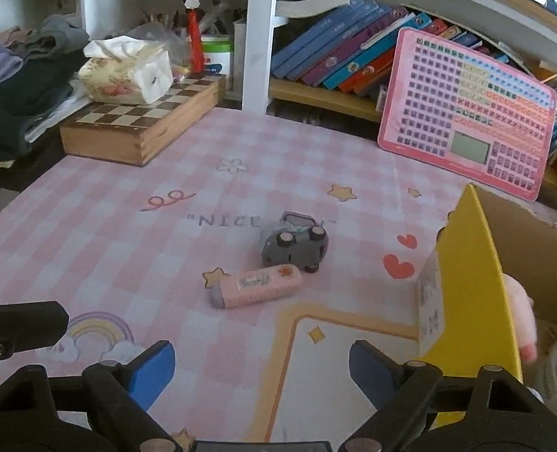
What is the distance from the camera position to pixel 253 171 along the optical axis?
44.8 cm

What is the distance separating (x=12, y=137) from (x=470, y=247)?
564mm

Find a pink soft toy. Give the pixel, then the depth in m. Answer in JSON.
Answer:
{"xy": [522, 321], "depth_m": 0.204}

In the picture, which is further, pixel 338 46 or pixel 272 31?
pixel 338 46

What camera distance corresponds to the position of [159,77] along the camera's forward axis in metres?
0.48

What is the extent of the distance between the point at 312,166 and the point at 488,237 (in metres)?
0.30

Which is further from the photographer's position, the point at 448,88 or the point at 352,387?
the point at 448,88

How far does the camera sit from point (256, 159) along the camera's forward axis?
474 mm

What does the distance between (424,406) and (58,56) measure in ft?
2.24

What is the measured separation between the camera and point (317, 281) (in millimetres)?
319

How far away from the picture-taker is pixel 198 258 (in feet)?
1.06

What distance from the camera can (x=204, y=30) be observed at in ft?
2.07

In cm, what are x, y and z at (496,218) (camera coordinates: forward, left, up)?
(26.3, -18.9, 1.1)

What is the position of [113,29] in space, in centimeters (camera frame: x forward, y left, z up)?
(70.7, 39.6, 50.5)

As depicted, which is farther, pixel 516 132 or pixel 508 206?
pixel 516 132

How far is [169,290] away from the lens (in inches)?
11.39

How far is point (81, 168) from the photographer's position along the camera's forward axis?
16.65 inches

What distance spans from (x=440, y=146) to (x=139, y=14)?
2.649 ft
